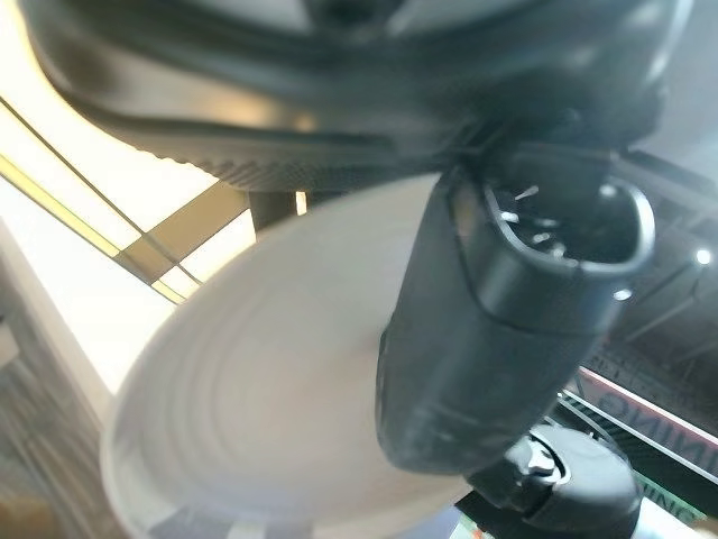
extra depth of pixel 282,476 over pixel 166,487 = 2.6 centimeters
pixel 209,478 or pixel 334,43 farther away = pixel 209,478
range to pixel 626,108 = 4.9 centimeters
